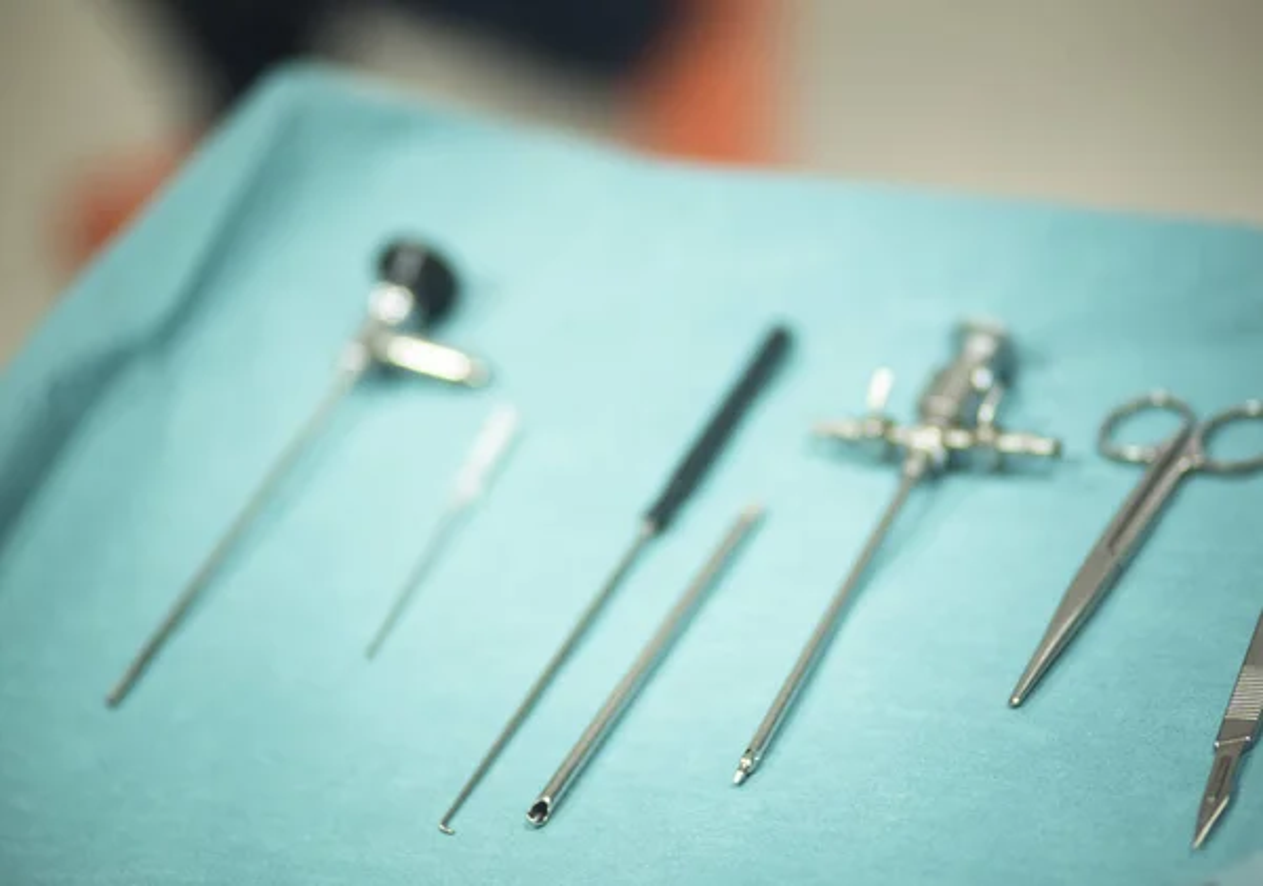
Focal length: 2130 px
distance camera the metal shaft at x=236, y=529
Round it. Spell it out. -> sixty-three centimetres
Compute the real length of the metal ring at x=1133, y=409. Round it. Spell it out. -> three centimetres
Give me the width of the stainless steel instrument at x=918, y=457, please. Round it. Spell it out. -> six centimetres
How broad is the scissors blade at x=1106, y=562? Round it. Spell it out. -> one centimetre
